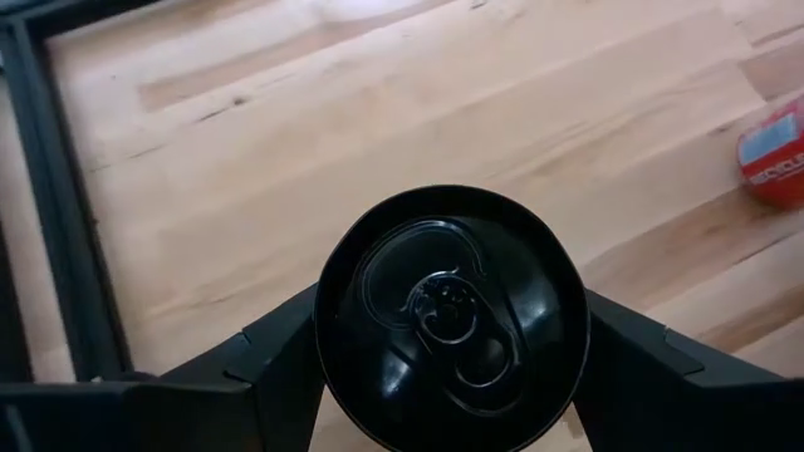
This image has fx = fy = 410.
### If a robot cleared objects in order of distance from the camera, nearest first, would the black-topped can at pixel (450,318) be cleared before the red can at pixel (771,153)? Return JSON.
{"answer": "yes"}

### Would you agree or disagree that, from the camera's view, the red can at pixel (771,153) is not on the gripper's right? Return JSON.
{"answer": "disagree"}

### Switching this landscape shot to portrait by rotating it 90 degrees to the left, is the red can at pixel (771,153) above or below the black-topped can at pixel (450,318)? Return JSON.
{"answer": "above"}

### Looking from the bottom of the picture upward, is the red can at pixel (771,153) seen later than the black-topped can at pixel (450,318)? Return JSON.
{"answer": "yes"}

